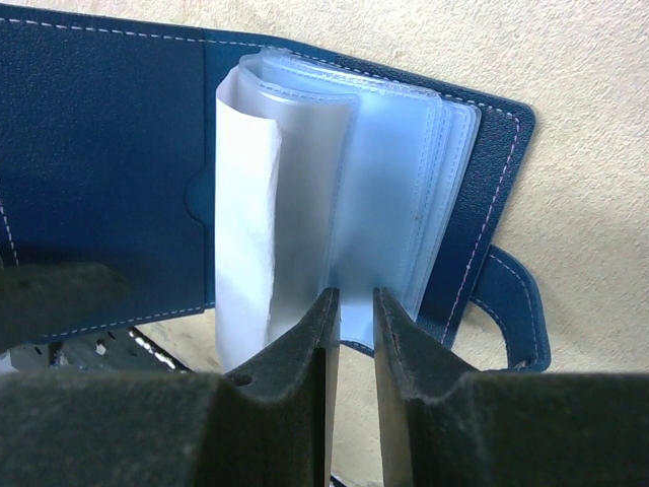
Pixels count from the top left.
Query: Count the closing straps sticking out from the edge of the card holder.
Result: There is one strap.
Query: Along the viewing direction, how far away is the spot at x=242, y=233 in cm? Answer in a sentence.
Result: Along the camera's viewing axis, the spot at x=242, y=233 is 12.4 cm out.
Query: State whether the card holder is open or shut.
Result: It is open.
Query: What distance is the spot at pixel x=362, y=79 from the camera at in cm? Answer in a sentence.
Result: Seen from the camera, the spot at pixel x=362, y=79 lies at a depth of 11.6 cm.
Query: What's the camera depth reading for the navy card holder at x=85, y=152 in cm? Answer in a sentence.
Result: The navy card holder at x=85, y=152 is at a depth of 12.9 cm.
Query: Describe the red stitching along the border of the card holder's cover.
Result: The stitching along the cover's border is pale, not red.
